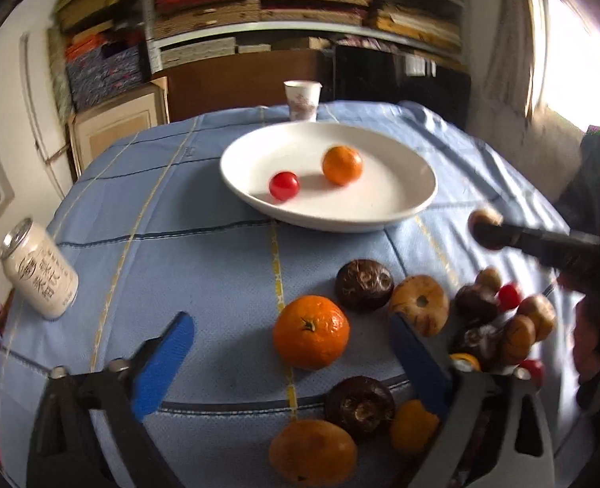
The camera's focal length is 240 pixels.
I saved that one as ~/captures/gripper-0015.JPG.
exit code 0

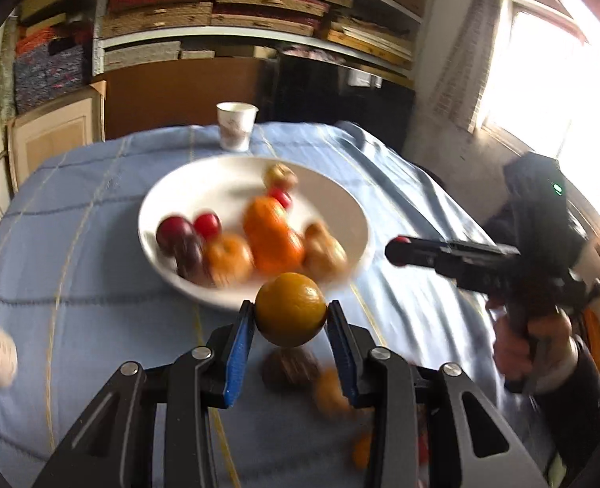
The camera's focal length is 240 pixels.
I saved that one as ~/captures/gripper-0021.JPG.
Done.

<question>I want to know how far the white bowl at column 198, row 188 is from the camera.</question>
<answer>The white bowl at column 198, row 188 sits about 11.6 inches away.</answer>
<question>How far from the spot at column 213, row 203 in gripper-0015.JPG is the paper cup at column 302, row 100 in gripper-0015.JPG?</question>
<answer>Best guess: 11.8 inches.</answer>
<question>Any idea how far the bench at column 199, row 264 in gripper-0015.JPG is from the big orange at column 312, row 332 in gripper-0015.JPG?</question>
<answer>Somewhere around 4.9 inches.</answer>
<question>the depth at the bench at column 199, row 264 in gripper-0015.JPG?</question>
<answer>It's roughly 7.9 inches from the lens.</answer>
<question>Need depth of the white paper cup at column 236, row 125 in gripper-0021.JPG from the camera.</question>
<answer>Close to 15.4 inches.</answer>
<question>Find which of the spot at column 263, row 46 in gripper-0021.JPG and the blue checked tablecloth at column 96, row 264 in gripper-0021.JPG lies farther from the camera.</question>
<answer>The spot at column 263, row 46 in gripper-0021.JPG, it's more distant.</answer>
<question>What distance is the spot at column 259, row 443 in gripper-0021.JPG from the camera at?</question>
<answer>That's 5.0 inches.</answer>
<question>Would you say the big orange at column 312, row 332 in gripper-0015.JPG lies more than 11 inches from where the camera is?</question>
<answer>no</answer>
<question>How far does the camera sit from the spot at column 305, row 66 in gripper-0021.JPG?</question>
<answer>Close to 38.8 inches.</answer>
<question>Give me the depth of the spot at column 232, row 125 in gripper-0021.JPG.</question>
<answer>Estimated at 15.3 inches.</answer>
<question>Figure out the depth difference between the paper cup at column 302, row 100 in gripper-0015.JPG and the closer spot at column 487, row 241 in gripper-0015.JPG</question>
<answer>About 10.7 inches further away.</answer>
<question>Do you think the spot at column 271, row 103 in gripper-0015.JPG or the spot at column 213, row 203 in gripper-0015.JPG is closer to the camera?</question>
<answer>Closer: the spot at column 213, row 203 in gripper-0015.JPG</answer>
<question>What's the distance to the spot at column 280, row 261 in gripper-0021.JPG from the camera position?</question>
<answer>That's 8.2 inches.</answer>
